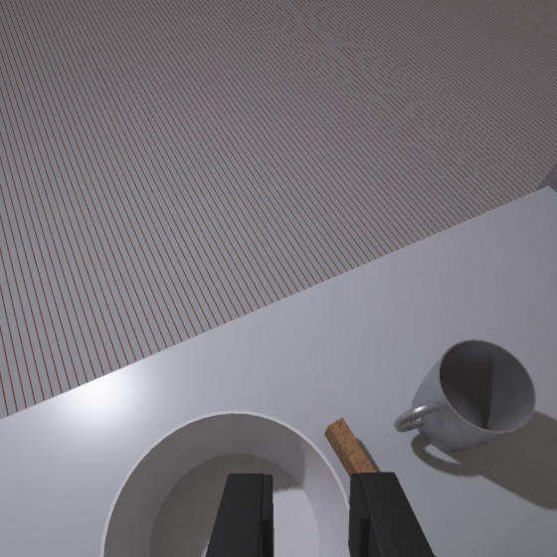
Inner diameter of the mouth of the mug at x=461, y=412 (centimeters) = 7.6
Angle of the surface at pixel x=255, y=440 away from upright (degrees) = 10
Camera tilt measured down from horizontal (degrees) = 57
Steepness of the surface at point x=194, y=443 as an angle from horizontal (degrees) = 83
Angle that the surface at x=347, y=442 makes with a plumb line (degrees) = 89
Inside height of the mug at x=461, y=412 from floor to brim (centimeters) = 8.8
